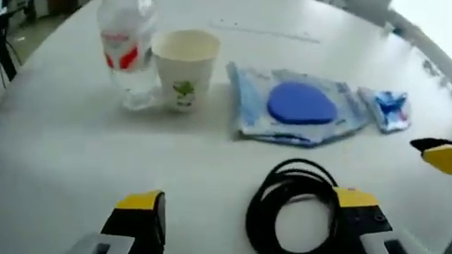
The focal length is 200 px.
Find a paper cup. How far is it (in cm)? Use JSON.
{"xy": [185, 70], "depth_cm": 18.1}
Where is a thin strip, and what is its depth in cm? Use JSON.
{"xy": [264, 31], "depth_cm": 44.9}
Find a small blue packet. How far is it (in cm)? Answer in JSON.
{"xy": [390, 109], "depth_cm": 30.9}
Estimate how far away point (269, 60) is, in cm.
35.4
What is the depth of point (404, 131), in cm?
30.1
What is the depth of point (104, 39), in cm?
14.8
